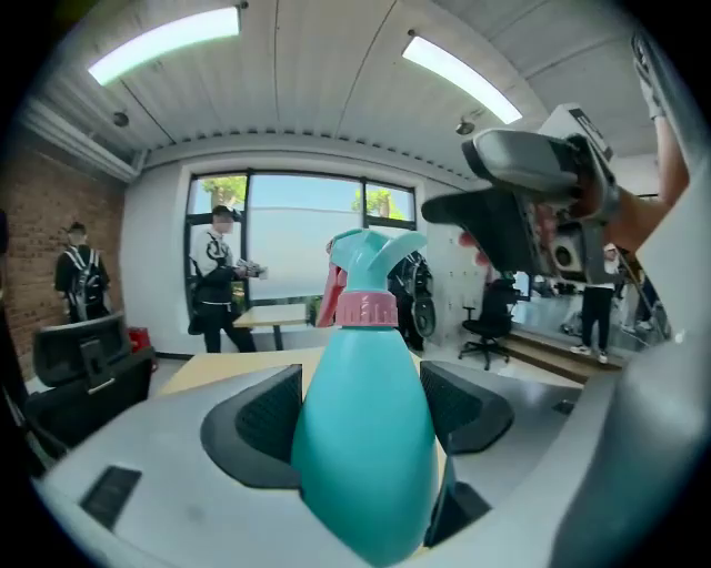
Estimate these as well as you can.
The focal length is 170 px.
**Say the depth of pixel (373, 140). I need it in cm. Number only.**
186.7

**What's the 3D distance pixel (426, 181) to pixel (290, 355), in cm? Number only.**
306.7

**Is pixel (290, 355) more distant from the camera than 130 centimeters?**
no

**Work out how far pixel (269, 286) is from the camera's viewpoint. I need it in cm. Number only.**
217.2

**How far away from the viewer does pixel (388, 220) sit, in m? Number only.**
2.606

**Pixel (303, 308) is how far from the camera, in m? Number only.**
1.648

